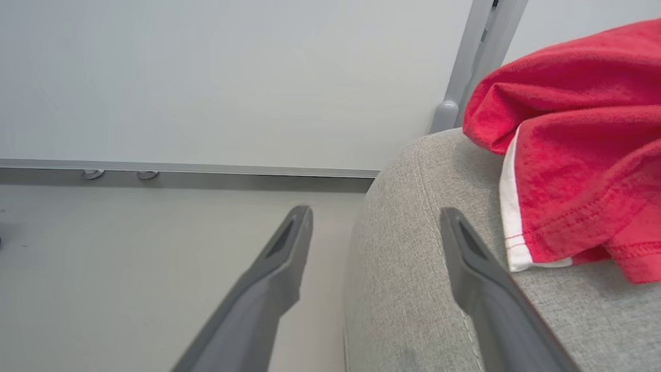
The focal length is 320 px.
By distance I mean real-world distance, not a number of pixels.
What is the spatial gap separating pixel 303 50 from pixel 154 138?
0.301 m

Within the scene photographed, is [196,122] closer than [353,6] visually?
No

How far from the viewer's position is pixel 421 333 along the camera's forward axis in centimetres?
17.1

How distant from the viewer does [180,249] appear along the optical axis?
22.27 inches

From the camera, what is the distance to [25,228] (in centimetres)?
58.6

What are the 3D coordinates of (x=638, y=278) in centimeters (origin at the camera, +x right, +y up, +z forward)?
(13.1, -4.0, 12.0)

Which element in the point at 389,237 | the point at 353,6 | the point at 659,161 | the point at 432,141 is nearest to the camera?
the point at 659,161

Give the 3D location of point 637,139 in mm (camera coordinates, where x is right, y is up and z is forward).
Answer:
(129, 20, 120)

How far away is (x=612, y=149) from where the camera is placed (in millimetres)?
129

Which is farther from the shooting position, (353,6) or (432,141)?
(353,6)

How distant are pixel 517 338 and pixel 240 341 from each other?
5.6cm

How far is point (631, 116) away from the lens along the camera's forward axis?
0.386ft

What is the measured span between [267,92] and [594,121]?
46.2 cm

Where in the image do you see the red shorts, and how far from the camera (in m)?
[633, 151], 0.122 m

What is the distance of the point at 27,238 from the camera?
57.0 centimetres

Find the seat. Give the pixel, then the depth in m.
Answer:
(600,348), 0.123 m

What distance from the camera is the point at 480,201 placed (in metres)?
0.197

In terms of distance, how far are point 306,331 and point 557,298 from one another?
38.9 centimetres

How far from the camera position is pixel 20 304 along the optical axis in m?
0.485
